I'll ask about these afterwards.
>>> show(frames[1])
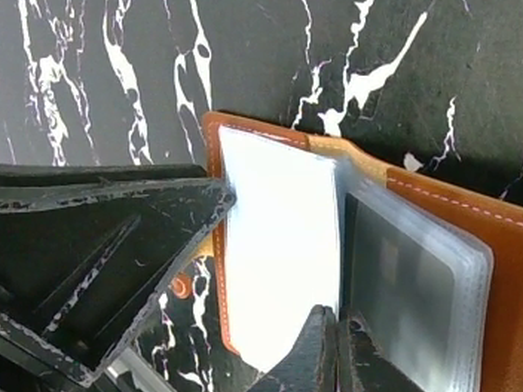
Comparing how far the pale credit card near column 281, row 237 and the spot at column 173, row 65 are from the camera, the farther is the spot at column 173, row 65.
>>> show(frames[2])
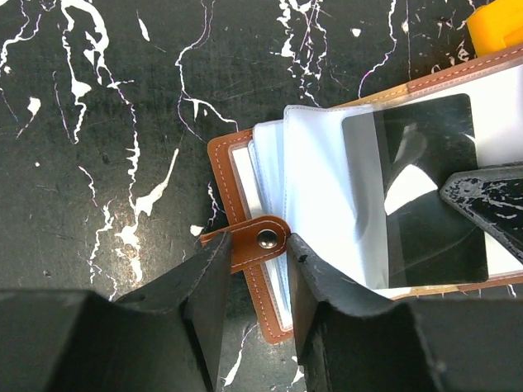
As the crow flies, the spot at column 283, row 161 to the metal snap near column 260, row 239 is 0.037 metres.
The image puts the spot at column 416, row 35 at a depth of 0.165 metres.
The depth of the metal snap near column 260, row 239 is 0.145 metres.
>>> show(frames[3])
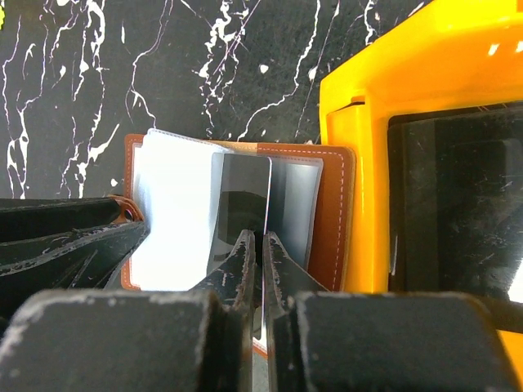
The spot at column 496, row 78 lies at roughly 0.106 metres from the camera.
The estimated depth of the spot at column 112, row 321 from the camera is 0.033 metres.
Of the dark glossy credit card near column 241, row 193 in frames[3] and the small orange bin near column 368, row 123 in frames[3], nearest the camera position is the small orange bin.
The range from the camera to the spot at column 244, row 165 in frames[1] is 0.208 metres.
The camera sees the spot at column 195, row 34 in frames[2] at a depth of 0.150 metres.
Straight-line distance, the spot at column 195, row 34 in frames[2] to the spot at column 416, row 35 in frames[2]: 0.112 metres.
